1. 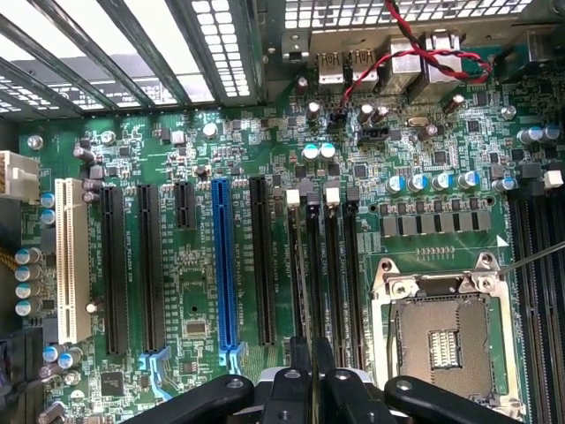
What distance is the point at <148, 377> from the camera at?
0.190 meters
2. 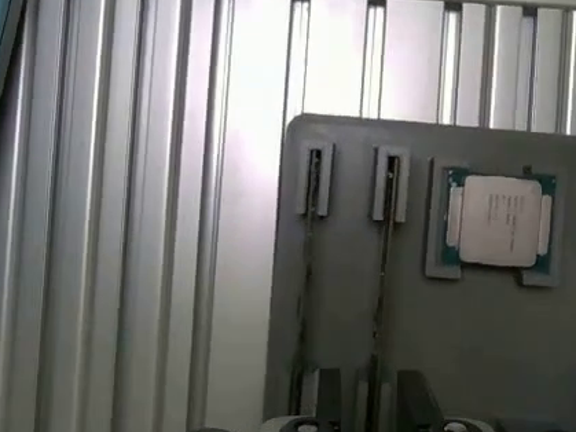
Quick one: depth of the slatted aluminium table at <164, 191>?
0.287 meters
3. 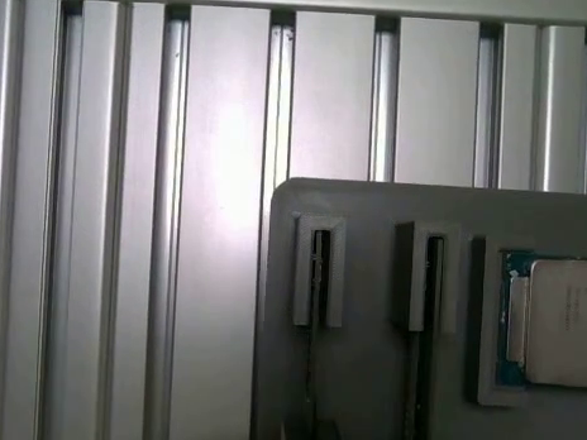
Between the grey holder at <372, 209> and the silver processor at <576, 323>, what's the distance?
0.077 meters
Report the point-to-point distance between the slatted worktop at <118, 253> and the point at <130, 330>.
0.029 meters
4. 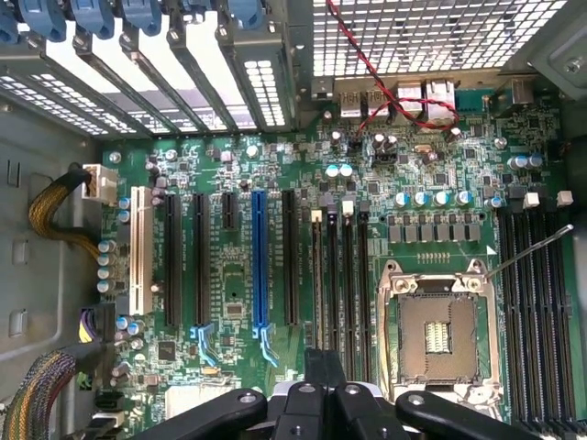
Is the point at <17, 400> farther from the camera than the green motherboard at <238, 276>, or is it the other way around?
the green motherboard at <238, 276>
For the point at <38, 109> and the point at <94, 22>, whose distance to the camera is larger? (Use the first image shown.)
the point at <38, 109>
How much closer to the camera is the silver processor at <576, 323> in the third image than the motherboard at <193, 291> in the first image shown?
0.026 meters
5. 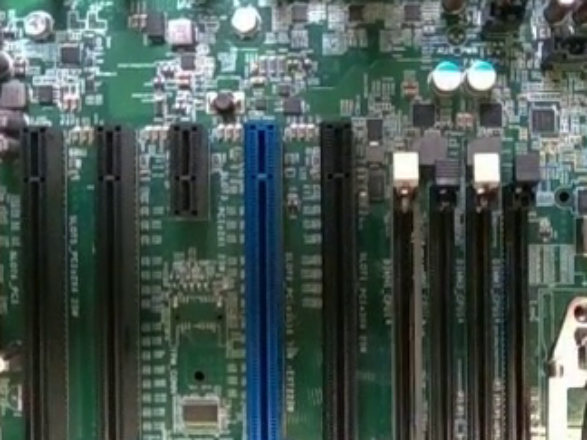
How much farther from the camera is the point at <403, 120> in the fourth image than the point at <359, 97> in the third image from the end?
0.048 meters
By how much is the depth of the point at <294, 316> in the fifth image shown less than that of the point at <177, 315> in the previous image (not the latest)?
0.043 meters
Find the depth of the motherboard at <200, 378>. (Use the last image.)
0.204 meters
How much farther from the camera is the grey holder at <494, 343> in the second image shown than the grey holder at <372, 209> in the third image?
0.086 meters
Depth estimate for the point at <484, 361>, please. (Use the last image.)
0.192 meters
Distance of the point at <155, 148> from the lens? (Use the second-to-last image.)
0.261 meters
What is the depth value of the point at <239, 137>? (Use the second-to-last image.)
0.259 meters
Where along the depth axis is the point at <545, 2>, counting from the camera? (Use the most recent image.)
0.194 meters
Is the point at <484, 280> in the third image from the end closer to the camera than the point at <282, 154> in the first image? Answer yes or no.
yes
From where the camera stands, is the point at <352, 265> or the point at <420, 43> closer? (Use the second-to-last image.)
the point at <420, 43>
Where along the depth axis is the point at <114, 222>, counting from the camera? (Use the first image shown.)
0.189 meters
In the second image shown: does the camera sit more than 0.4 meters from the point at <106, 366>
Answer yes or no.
no
